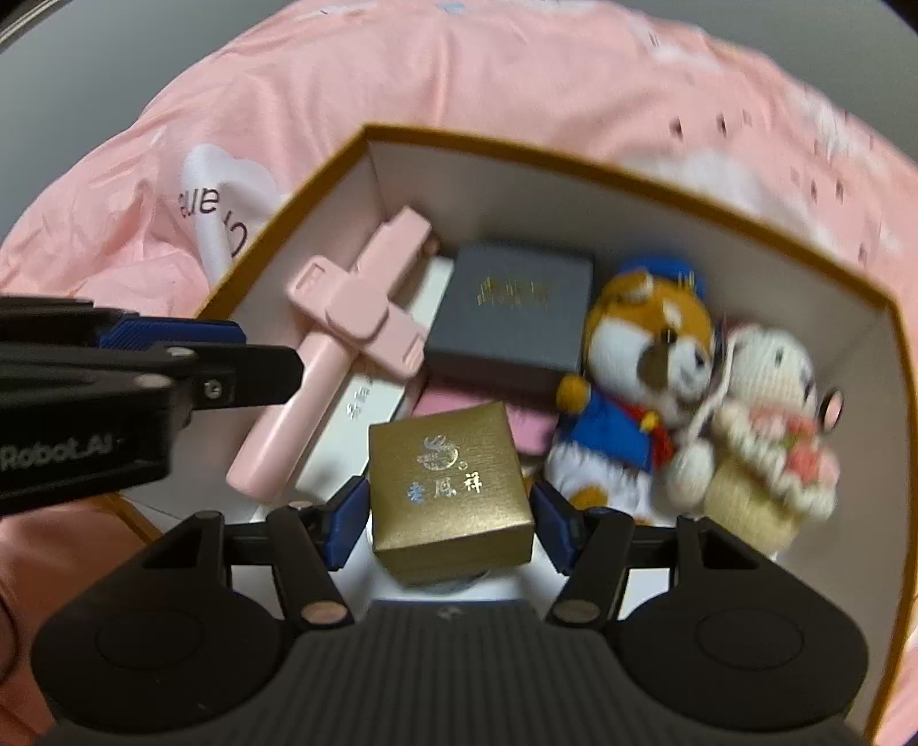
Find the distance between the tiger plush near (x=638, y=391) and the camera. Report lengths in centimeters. 16.3 centimeters
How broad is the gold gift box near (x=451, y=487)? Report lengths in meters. 0.048 meters
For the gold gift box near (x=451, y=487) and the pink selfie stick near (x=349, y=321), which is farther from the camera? the pink selfie stick
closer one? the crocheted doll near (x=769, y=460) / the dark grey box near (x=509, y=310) the crocheted doll
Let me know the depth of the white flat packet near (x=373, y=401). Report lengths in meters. 0.209 meters
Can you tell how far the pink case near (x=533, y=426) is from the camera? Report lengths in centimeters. 20.7 centimeters
